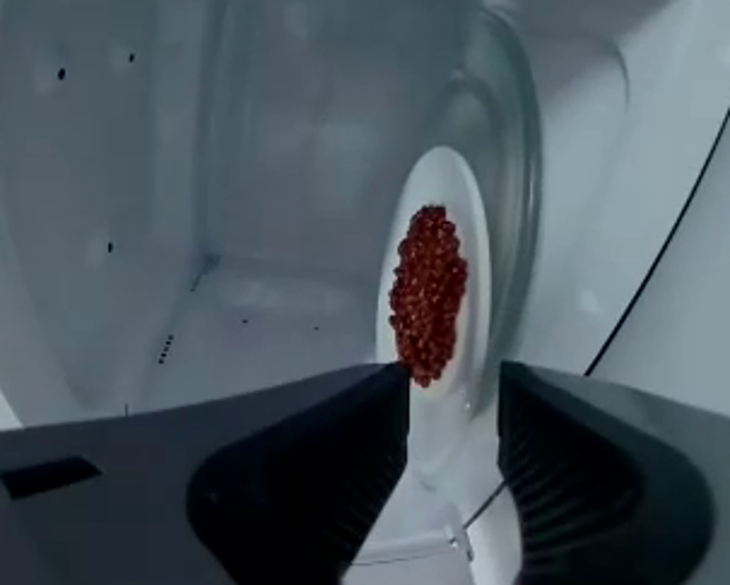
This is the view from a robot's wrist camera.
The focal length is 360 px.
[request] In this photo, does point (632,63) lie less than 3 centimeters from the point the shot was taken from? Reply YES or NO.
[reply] NO
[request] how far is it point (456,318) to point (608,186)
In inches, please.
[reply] 3.5 inches
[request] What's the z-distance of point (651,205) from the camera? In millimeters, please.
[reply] 88 millimeters
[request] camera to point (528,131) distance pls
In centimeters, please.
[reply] 12.0 centimeters
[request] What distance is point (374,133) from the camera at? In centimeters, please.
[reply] 27.3 centimeters
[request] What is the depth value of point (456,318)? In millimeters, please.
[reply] 164 millimeters
